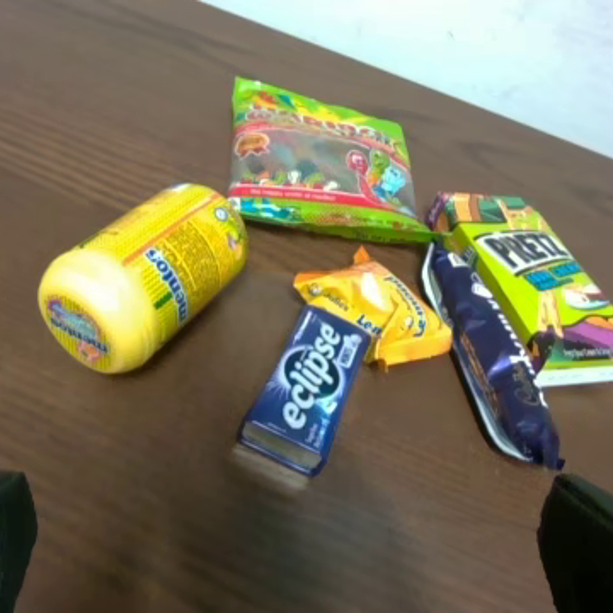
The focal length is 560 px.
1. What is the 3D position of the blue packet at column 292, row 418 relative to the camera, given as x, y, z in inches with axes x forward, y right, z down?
9.3, 0.1, 1.9
